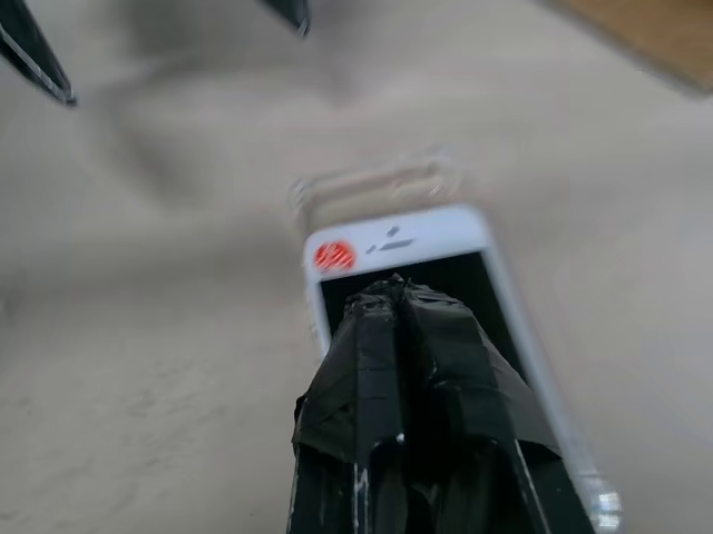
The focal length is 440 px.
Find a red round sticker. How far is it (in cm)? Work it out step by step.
Location: (335, 255)
Endpoints: (314, 256), (354, 254)
Span in the image = sqrt((354 - 314)^2 + (256 - 254)^2) = 40 px
Real span: about 1.3 cm
Depth = focal length * real span / span in the image = 440 * 1.3 / 40 = 14.3 cm
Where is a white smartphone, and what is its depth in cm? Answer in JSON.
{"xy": [441, 249], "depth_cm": 14.0}
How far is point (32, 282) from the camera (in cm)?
13.9
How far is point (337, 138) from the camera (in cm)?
15.8
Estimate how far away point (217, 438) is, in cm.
12.1
